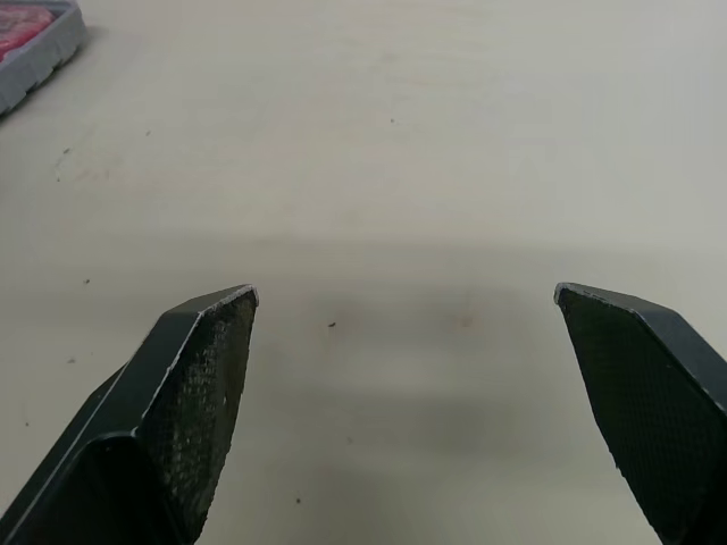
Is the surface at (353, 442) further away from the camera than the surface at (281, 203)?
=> no
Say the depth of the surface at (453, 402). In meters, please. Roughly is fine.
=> 0.11
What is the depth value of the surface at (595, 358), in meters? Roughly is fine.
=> 0.08
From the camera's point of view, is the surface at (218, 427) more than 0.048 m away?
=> yes
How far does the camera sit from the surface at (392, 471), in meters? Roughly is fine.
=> 0.10
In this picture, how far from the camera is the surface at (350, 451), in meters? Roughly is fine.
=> 0.10
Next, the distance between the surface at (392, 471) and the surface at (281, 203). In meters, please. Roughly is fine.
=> 0.11
